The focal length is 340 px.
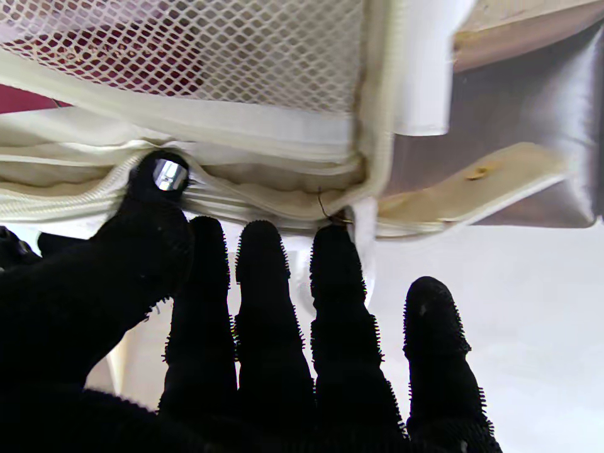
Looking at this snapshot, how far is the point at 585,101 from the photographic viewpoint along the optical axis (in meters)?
0.360

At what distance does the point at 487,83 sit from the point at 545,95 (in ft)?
0.197

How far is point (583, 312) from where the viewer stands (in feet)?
1.201

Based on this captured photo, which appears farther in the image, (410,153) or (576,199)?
(410,153)

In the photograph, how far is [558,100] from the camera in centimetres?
37.2

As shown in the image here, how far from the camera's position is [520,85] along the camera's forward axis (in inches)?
15.39

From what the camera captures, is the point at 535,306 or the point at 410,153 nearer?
the point at 535,306

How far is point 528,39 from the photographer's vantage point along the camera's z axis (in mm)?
384

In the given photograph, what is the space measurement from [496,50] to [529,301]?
0.287 m

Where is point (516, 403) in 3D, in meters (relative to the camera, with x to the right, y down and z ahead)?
(0.251, 0.208, 0.400)

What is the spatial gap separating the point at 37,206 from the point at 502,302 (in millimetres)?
447

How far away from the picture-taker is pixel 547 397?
0.385 metres

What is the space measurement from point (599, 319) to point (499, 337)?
0.319 ft

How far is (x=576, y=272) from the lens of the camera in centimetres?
36.8

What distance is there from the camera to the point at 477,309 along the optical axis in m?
0.421

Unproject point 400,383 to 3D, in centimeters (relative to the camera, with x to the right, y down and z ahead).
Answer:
(13.7, 22.0, 47.7)

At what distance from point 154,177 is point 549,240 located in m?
0.409

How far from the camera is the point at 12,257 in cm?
17.0

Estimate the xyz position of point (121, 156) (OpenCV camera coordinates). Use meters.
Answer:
(-0.075, -0.029, 0.141)

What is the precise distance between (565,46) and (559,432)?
418mm
